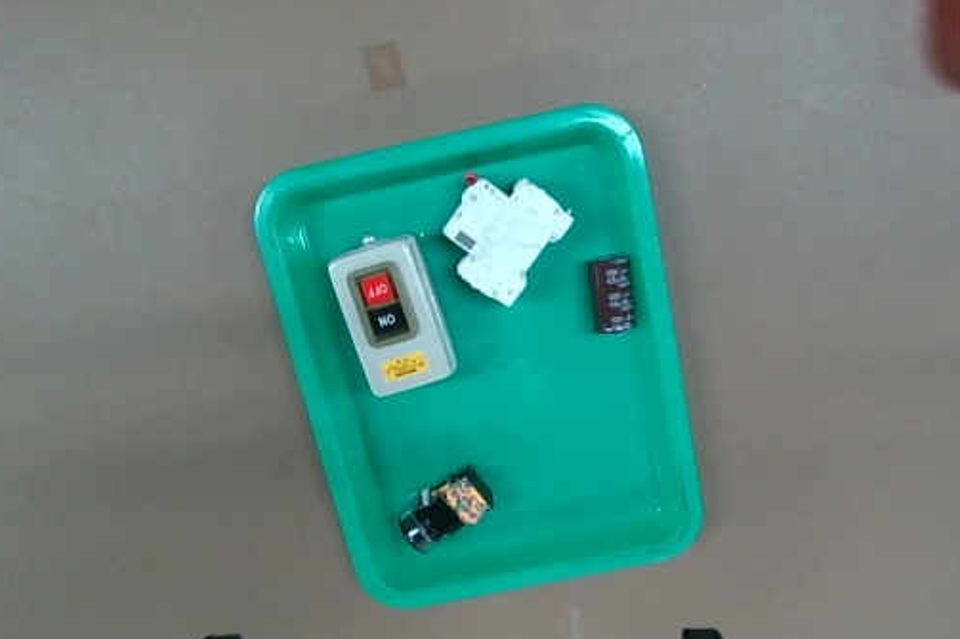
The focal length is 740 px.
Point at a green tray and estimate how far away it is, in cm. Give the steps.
Position in the image: (569, 416)
Edge pixels: (437, 138), (533, 584)
Size in the image = sqrt((533 - 437)**2 + (584 - 138)**2) = 456 px
Real size ~ 33.2 cm
Depth = focal length * real size / size in the image = 740 * 33.2 / 456 = 53.9 cm
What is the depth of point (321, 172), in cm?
48.9
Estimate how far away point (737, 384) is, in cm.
54.4
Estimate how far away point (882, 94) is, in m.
0.49
